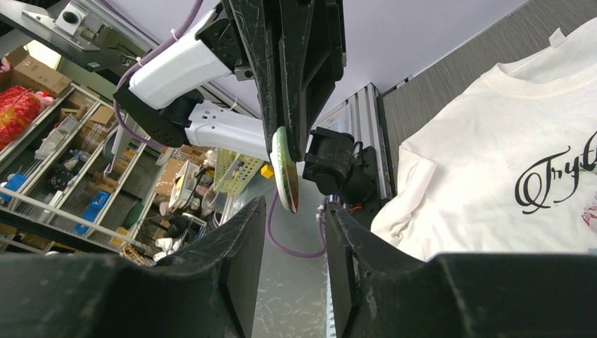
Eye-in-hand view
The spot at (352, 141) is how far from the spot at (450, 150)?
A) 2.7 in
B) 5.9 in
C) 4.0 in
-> B
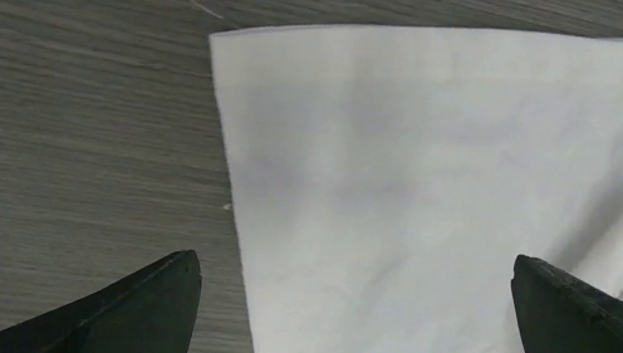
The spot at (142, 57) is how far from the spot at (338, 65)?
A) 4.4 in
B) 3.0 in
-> B
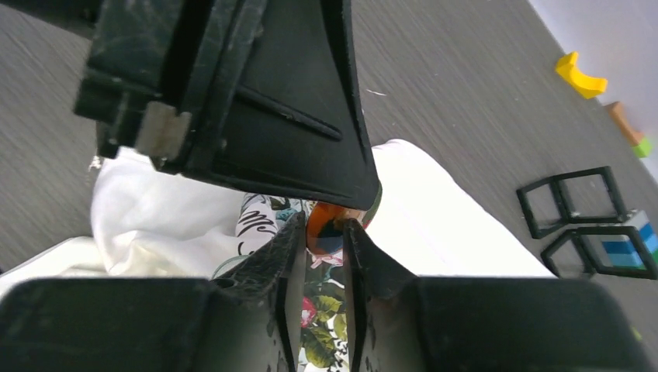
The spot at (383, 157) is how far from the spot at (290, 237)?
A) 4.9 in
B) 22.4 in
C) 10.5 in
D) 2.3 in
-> C
